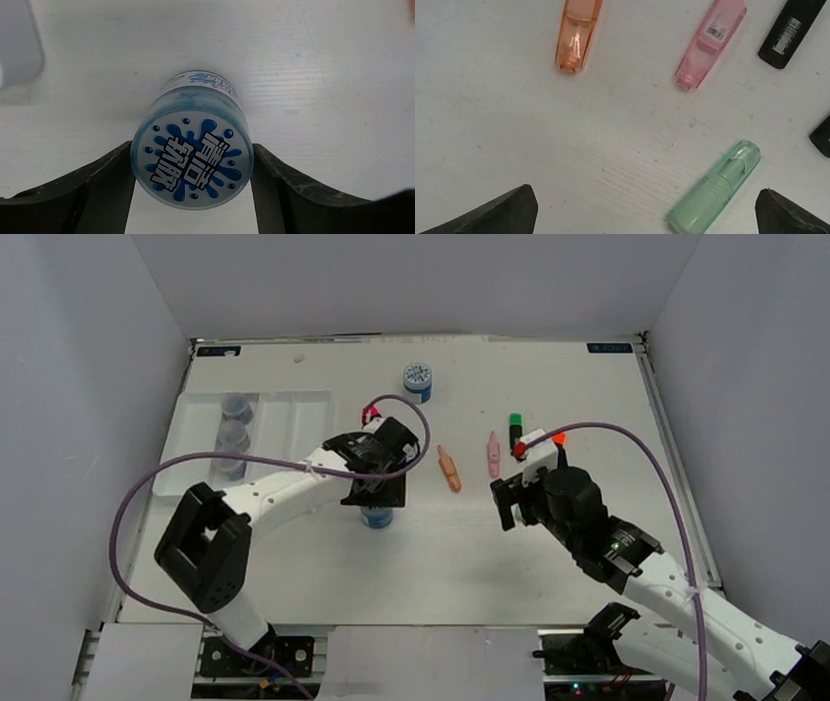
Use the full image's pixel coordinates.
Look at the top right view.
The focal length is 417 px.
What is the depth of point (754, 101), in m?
0.32
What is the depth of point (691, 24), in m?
0.33
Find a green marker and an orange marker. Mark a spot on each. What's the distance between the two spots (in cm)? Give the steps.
Green marker: pixel (713, 189), depth ≈ 29.1 cm
Orange marker: pixel (582, 8), depth ≈ 30.6 cm
Gap across the image ≈ 16.3 cm
Depth gap = 30.6 − 29.1 = 1.5 cm
Straight-line distance = √(gap across the image² + depth gap²) = √(16.3² + 1.5²) = 16.4 cm
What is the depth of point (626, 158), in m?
0.30
